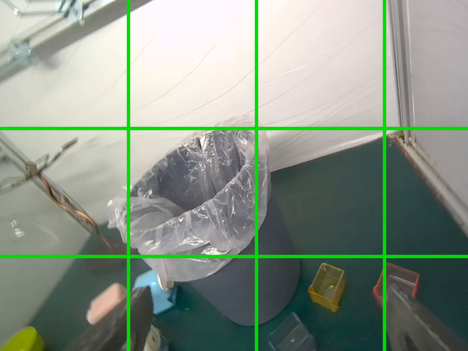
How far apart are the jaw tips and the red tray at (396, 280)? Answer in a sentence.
That's about 41.3 centimeters.
